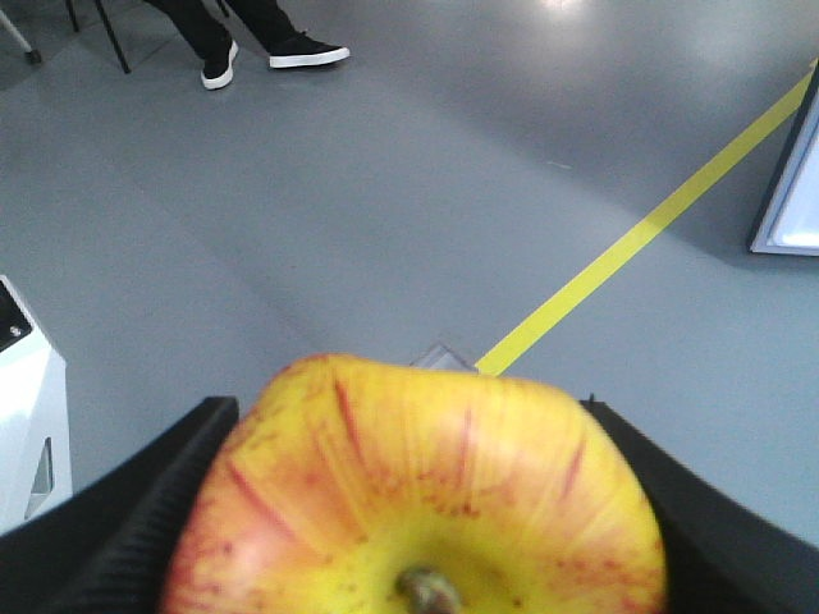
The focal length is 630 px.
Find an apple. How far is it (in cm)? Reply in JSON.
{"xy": [376, 489], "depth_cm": 8.2}
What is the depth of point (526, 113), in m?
1.867
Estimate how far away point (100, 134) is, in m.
2.061
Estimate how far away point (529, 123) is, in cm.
183.3
